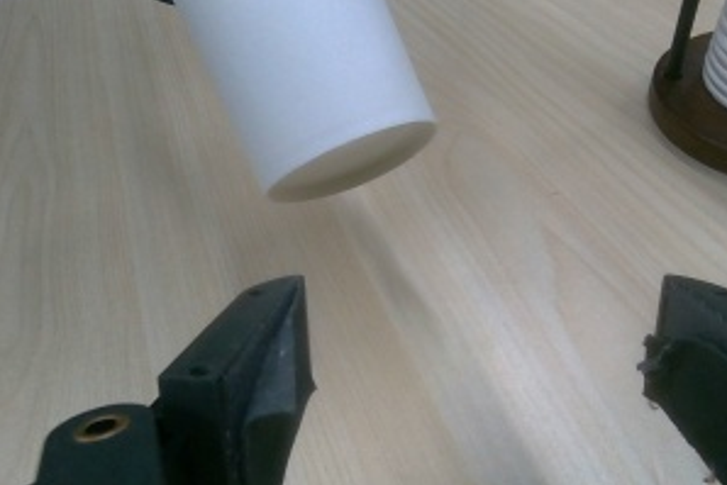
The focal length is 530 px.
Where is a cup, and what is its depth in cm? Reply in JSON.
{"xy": [298, 42], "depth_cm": 12.8}
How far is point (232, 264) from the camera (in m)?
0.205
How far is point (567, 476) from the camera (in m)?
0.147
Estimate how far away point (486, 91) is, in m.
0.264
